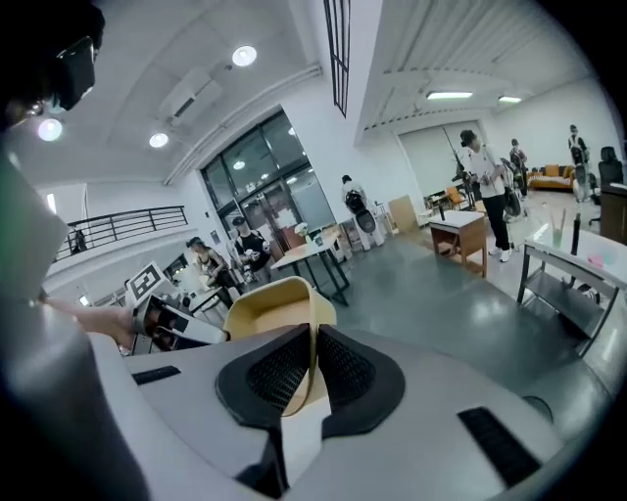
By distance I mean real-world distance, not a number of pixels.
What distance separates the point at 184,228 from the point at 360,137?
18.913ft

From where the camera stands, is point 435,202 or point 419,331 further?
point 435,202

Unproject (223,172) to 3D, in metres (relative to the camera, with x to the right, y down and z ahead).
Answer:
(-3.038, -2.716, 4.179)

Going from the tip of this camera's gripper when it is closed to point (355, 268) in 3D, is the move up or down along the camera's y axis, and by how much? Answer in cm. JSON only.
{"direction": "down", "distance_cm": 20.3}

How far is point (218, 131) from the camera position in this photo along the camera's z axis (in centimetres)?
323.4

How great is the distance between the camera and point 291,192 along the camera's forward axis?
4087 millimetres

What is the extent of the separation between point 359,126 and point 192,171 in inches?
210.52

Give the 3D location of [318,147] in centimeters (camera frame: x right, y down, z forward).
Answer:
(11.6, -275.7, 337.1)

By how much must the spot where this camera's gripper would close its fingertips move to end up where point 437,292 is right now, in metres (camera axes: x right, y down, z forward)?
(1.130, 0.301, 1.001)

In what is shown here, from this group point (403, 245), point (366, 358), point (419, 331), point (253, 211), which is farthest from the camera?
point (253, 211)

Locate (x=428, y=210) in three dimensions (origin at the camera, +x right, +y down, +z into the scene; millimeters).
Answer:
(2820, -1054, 3071)

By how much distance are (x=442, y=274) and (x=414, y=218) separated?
9.024 ft

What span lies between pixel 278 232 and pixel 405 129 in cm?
460.1

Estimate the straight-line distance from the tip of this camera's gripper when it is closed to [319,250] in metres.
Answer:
1.20

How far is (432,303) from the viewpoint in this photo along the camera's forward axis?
3.382 feet

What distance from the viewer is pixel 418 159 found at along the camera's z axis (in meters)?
3.06

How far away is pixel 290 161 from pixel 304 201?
122.5cm

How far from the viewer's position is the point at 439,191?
3175mm

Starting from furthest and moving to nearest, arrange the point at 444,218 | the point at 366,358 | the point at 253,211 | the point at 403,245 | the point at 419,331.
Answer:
the point at 253,211
the point at 403,245
the point at 444,218
the point at 419,331
the point at 366,358

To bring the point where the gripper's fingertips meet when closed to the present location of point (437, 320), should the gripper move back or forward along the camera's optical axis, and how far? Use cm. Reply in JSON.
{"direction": "forward", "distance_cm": 75.7}

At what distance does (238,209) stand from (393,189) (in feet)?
14.92

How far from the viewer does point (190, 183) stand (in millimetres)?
4024

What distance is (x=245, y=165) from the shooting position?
4.05 m

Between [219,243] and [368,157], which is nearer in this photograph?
[368,157]

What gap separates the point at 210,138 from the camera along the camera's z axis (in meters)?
3.28

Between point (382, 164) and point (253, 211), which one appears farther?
point (253, 211)

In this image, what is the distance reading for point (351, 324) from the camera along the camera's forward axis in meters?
1.30
